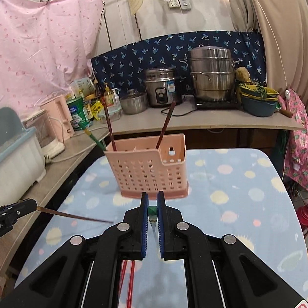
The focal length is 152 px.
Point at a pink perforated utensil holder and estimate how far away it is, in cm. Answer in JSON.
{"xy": [150, 172], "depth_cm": 34.4}
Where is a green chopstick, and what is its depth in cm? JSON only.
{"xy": [152, 210], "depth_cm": 10.9}
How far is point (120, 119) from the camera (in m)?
0.90
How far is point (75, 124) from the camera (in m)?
0.85
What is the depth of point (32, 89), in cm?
58.5
